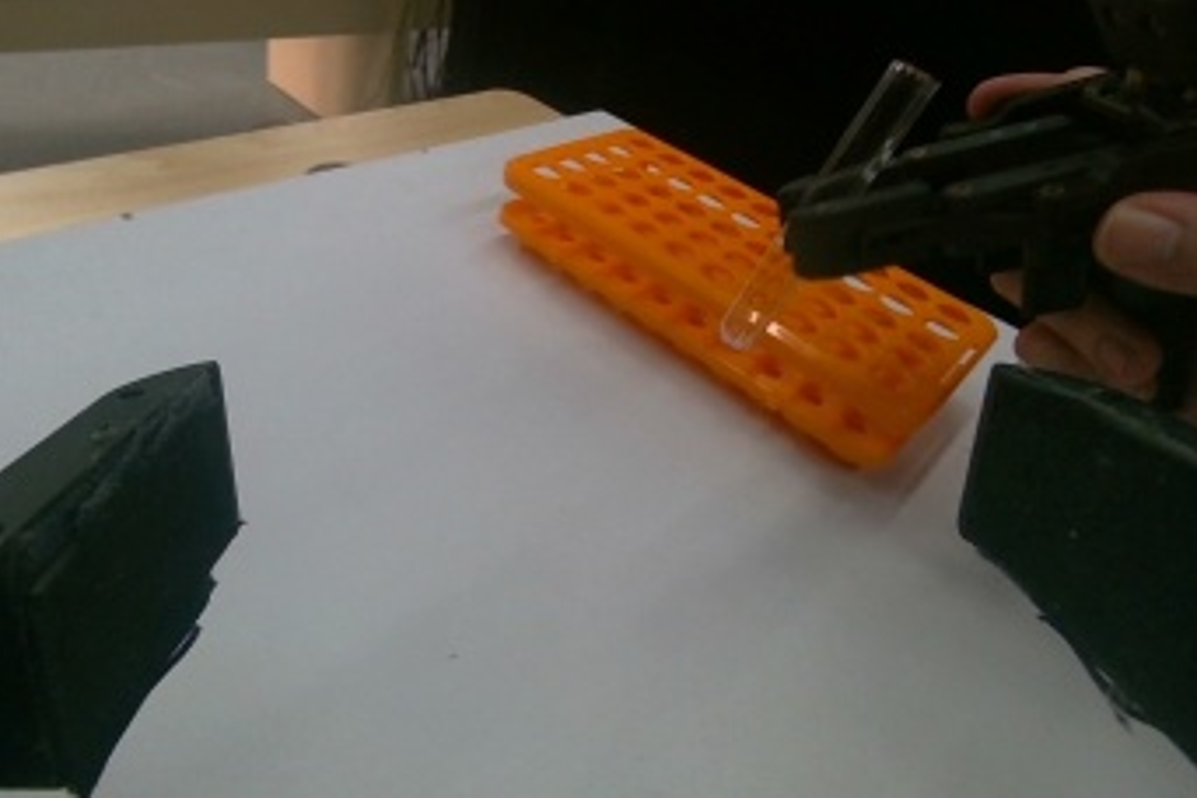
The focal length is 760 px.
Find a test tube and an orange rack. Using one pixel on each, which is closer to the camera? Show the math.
Test tube: pixel (908, 89), depth ≈ 21.6 cm
Orange rack: pixel (638, 222), depth ≈ 38.5 cm
Comparison: 21.6 < 38.5
Closer: test tube
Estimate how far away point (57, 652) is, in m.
0.062
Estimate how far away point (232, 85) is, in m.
2.188
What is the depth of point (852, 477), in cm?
34.0
